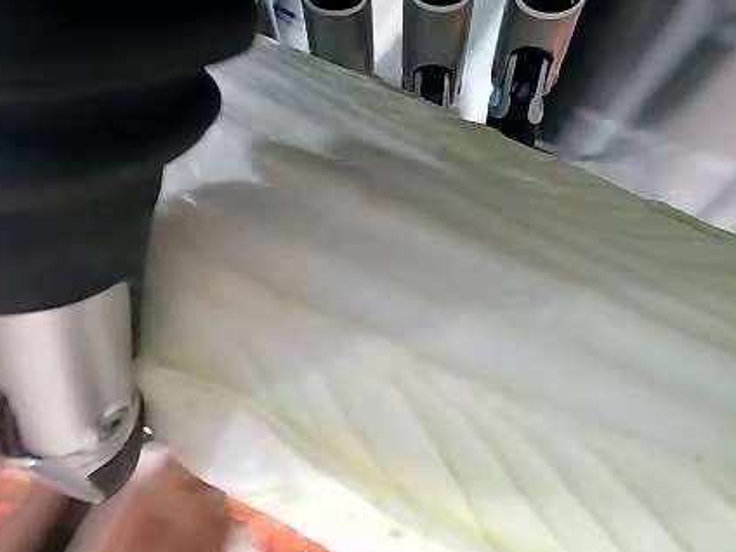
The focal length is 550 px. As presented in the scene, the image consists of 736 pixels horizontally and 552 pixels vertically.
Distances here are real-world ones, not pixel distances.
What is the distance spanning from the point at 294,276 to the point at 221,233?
1.6cm

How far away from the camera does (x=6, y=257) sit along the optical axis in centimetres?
6.2

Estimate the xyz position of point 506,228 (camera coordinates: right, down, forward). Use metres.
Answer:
(0.026, -0.009, 0.104)

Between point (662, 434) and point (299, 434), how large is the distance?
6.1 cm

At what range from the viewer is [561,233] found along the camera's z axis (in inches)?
4.15

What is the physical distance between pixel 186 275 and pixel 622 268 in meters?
0.080

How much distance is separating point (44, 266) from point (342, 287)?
4.6cm

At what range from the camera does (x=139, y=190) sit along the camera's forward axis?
0.069 metres

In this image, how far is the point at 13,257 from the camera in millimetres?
62

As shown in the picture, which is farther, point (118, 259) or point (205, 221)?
point (205, 221)

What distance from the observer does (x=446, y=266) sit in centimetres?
9.9

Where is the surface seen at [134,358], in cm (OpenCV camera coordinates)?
(-3.9, 1.4, 9.5)

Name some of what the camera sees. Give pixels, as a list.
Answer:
- cabbage (559, 401)

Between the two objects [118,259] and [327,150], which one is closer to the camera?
[118,259]

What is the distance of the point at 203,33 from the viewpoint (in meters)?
0.061

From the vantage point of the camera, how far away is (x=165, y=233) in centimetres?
10.1

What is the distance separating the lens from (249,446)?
0.096 meters
